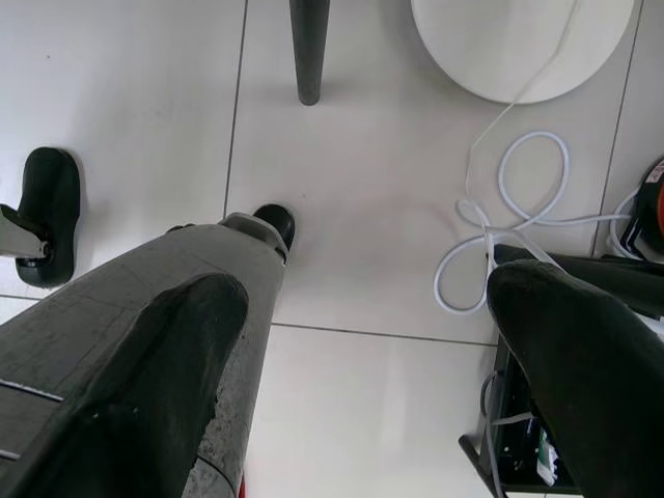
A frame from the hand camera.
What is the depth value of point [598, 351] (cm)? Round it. Depth: 7 cm.
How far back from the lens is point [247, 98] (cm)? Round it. I'd say 58 cm.
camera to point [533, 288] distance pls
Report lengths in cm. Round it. Looks like 9 cm.
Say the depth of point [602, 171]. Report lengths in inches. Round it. Somewhere near 25 in.
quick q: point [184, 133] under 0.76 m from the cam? Yes.
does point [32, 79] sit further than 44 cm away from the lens Yes.
